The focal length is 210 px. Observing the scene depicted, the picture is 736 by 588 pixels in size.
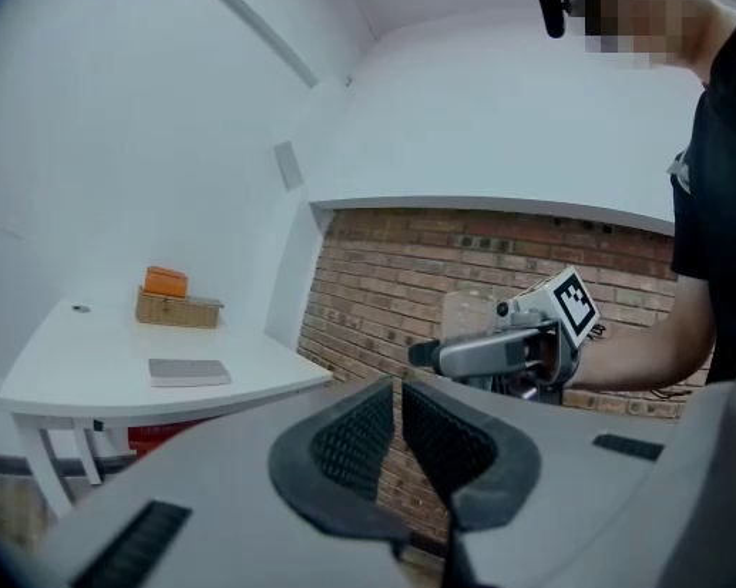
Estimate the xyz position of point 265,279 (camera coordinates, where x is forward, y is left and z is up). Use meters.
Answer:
(0.989, 0.486, 0.062)

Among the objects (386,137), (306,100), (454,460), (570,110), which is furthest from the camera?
(306,100)

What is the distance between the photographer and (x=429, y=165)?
26.71 inches

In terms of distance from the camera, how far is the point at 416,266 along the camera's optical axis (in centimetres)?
80.9

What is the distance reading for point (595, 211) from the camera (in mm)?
396

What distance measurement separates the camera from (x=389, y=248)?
888 millimetres

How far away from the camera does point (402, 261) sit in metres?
0.85

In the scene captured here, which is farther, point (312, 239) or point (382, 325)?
point (312, 239)

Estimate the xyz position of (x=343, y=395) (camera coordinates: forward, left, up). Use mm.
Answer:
(91, 11, -44)

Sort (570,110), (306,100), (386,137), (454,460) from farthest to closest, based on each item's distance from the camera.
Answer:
(306,100) > (386,137) > (570,110) > (454,460)

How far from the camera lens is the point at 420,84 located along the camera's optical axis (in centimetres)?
76.3

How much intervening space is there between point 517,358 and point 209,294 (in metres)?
1.08

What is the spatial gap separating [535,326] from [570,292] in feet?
0.17

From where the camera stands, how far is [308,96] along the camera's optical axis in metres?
0.93

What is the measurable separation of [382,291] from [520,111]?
903mm

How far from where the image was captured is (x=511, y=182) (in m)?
0.52

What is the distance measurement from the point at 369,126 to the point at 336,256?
2.208 feet

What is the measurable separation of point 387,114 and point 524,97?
61.8cm

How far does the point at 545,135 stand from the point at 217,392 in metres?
1.19

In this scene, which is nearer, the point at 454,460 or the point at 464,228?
the point at 454,460

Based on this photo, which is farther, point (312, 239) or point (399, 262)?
point (312, 239)

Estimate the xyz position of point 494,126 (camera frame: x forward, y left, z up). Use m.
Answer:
(0.560, -0.443, 0.613)

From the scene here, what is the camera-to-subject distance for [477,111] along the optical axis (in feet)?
1.97
